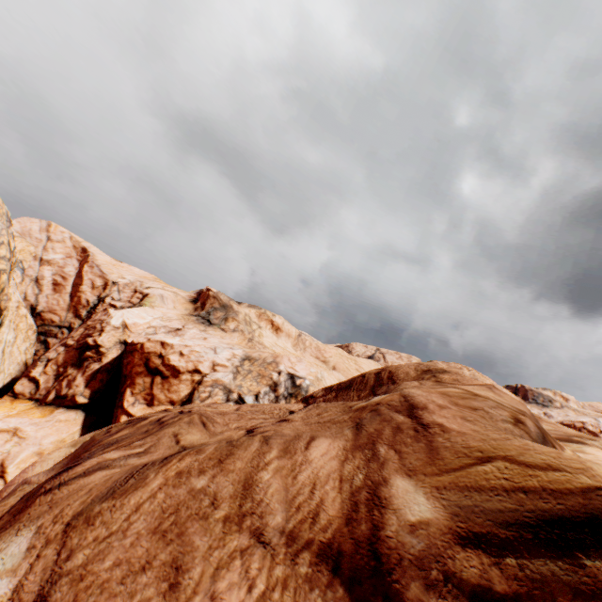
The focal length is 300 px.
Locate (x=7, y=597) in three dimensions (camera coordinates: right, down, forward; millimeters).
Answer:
(-3910, 3948, 4004)

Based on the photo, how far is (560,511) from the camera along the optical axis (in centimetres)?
432

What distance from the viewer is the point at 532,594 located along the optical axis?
372cm

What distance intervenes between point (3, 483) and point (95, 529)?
77.3ft

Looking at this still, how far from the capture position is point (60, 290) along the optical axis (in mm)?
35125

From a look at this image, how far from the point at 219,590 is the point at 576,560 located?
4.62 meters

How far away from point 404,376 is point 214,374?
17.3 metres

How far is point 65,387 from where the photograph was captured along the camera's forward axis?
24969mm

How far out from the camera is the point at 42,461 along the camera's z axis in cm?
1271

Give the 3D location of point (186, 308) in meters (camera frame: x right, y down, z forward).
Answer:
(-14.82, 1.04, 39.03)

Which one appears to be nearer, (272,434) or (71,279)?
(272,434)

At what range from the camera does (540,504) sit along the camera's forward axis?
4.44 meters

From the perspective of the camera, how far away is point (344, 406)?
889 centimetres

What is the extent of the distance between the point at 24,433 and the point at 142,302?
53.3 ft

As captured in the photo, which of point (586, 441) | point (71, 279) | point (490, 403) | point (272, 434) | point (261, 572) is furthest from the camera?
point (71, 279)

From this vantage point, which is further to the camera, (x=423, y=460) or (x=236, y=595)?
(x=423, y=460)

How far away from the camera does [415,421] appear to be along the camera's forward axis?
6875 mm

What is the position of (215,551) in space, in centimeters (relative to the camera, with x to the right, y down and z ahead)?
(-125, 367, 441)

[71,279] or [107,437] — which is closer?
[107,437]

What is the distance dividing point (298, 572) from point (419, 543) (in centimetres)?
177

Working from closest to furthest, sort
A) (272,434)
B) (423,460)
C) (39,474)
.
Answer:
(423,460), (272,434), (39,474)

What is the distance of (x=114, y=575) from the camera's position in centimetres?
406

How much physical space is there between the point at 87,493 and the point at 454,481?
21.1 feet
